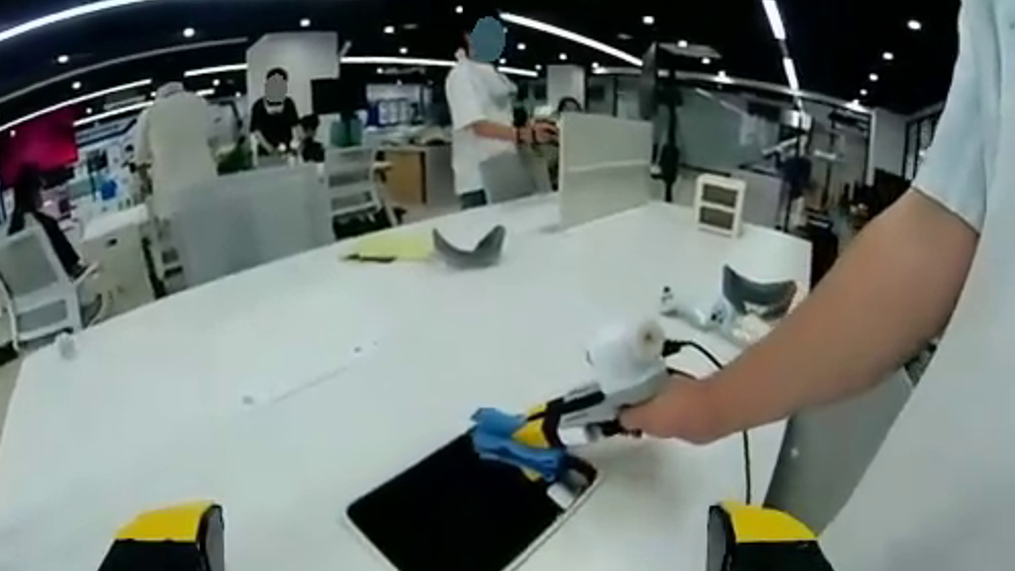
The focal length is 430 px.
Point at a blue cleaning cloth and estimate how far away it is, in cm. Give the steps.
Position in the image: (496, 427)
Opposite edges: (473, 426), (567, 461)
Apparent size = √((567 − 473)² + (461 − 426)²) = 100 px
Actual size ≈ 11.3 cm
Distance from the camera = focal length × actual size ÷ apparent size = 430 × 11.3 ÷ 100 = 48.6 cm
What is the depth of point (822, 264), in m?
2.561
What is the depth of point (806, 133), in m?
3.771
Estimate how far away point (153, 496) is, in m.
0.387
